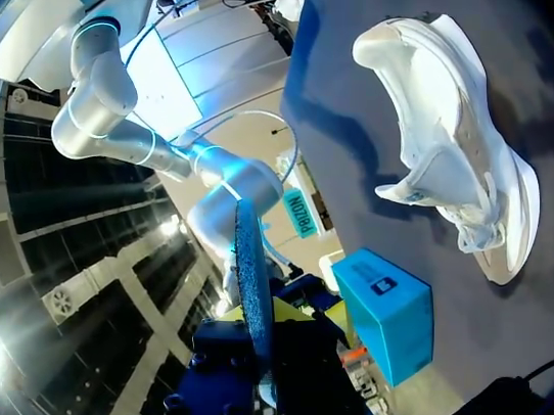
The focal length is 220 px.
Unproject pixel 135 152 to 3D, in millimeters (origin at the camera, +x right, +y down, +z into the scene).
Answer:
(-330, -133, 418)

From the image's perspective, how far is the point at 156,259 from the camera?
5001 mm

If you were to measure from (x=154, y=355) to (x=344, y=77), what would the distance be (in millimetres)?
5309

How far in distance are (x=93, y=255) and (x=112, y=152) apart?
14.717ft

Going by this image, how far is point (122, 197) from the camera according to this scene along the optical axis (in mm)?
4613

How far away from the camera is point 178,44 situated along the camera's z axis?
5.686 feet

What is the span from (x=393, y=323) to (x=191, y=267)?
6767 mm

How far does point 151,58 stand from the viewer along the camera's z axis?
3.976 ft

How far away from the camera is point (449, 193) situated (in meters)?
0.110

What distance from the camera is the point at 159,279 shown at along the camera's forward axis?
188.09 inches

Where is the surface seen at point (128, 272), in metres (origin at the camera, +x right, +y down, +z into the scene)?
(-3.346, 1.445, 3.878)

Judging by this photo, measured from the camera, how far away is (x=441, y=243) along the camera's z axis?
0.291m

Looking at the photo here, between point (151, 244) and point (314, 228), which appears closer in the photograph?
point (314, 228)

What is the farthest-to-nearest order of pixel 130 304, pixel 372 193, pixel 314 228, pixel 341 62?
pixel 130 304, pixel 314 228, pixel 372 193, pixel 341 62

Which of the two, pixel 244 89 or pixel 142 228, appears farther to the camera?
pixel 142 228

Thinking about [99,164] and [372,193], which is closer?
[372,193]

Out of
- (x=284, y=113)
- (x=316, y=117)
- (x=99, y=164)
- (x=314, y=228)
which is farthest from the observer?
(x=99, y=164)

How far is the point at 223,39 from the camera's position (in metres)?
1.816

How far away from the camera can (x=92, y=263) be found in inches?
118.78

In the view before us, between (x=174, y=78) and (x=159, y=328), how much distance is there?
5.042 metres

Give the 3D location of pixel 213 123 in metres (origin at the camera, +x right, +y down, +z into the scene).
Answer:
(-0.619, -0.837, 1.951)

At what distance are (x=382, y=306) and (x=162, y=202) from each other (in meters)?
6.821

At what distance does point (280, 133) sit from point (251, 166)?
179.9 cm
